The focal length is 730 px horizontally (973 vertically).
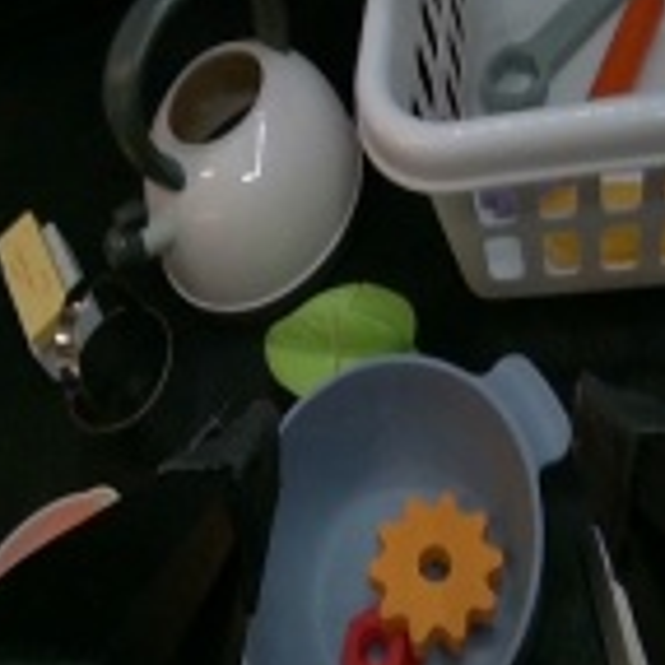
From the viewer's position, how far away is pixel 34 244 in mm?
374

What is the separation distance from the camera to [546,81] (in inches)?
15.41

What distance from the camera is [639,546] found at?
11.8cm

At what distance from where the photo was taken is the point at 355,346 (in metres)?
0.326

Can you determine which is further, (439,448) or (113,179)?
(113,179)

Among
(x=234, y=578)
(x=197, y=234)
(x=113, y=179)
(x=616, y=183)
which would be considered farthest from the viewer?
(x=113, y=179)

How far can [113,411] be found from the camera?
0.393 metres

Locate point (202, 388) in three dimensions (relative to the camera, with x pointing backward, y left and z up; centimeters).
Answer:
(-40.0, 6.9, -2.3)

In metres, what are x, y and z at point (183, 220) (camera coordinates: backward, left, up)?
(-0.368, 0.073, 0.041)

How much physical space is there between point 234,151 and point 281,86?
0.119 ft

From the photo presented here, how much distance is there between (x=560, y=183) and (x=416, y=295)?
0.117 meters

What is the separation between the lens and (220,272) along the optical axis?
0.375 metres

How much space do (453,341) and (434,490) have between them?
67 mm

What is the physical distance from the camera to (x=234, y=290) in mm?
381

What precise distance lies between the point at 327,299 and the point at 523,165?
0.110 m

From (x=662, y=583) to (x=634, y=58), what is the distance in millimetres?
310

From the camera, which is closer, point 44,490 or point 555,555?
point 555,555

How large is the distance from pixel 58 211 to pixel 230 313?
17.4cm

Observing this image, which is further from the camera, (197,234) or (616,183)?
(197,234)

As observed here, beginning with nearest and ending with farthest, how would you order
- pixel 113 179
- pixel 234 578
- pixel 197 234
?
pixel 234 578 → pixel 197 234 → pixel 113 179

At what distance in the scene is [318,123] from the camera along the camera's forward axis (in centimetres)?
38.1

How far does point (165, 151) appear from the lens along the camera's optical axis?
0.374m

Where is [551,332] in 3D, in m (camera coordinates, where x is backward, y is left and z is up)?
(-0.340, -0.104, 0.000)
